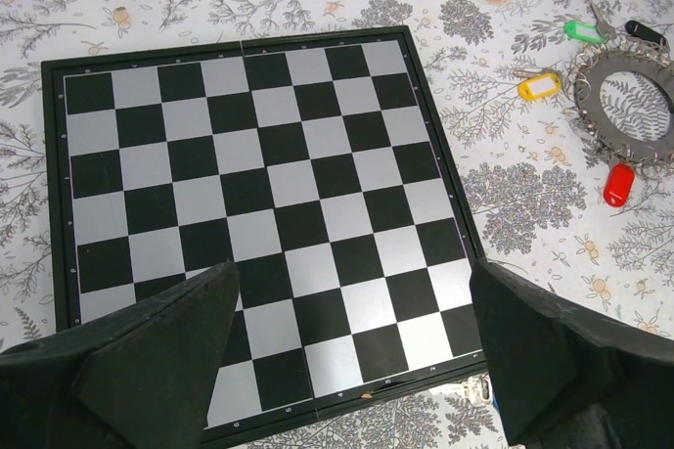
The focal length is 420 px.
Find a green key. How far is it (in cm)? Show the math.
Position in the image: (579, 30)
Edge pixels: (565, 27), (604, 37)
Size in pixels = sqrt((604 - 565)^2 + (37 - 27)^2) = 40 px
True size: about 4.7 cm
Depth = focal length * true size / size in pixels = 420 * 4.7 / 40 = 49.4 cm
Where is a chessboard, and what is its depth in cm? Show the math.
Position in the image: (250, 153)
Edge pixels: (55, 261), (471, 218)
Size in pixels = sqrt((471 - 55)^2 + (261 - 218)^2) = 418 px
True size: about 31.4 cm
Depth = focal length * true size / size in pixels = 420 * 31.4 / 418 = 31.6 cm
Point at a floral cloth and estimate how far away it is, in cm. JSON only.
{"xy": [659, 262], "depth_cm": 39.2}
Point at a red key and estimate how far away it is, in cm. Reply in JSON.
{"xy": [622, 175], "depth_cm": 41.0}
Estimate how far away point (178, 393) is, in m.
0.102
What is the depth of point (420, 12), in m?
0.437
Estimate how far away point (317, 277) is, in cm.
31.7
